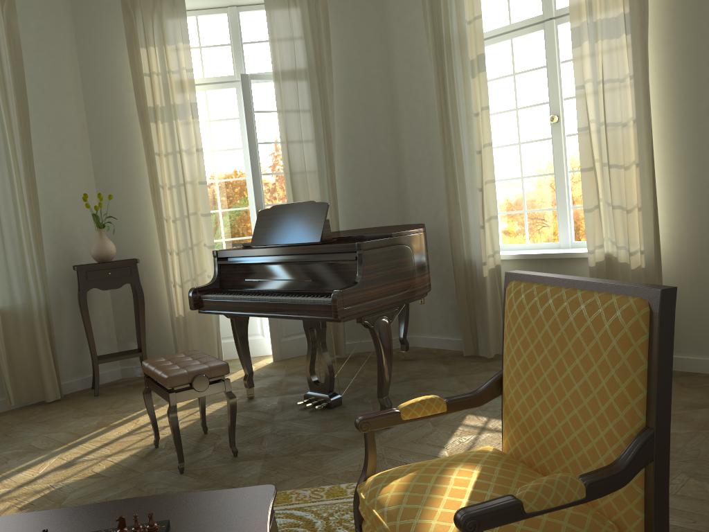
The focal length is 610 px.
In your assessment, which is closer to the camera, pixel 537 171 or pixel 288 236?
pixel 288 236

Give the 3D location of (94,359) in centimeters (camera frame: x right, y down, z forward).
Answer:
(-222, 80, 525)

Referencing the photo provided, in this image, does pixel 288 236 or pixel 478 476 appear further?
pixel 288 236

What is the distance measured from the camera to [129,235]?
5.70 m

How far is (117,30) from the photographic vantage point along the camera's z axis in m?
5.54

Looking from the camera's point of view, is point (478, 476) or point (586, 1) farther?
point (586, 1)

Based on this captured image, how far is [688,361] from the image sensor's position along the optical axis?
4249mm

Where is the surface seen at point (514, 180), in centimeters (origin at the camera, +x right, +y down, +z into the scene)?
(138, -74, 532)

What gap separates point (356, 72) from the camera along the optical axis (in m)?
5.66

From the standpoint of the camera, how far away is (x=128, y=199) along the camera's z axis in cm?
567

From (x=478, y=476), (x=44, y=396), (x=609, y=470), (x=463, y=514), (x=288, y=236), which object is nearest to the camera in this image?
(x=463, y=514)

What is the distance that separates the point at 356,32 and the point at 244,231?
215 centimetres

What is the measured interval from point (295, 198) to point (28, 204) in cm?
222

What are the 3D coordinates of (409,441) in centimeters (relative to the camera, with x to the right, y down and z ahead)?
(31, 100, 351)

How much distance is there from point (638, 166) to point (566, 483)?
3.38 metres

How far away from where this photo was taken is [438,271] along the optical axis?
560 cm

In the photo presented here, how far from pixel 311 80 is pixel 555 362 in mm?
4336

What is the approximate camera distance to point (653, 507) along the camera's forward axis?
1.42 m

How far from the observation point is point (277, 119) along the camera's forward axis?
5503 millimetres

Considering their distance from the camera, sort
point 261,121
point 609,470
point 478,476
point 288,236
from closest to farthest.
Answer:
point 609,470 → point 478,476 → point 288,236 → point 261,121

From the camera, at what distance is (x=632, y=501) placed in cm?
145

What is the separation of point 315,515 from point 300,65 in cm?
399

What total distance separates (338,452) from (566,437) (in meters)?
2.01
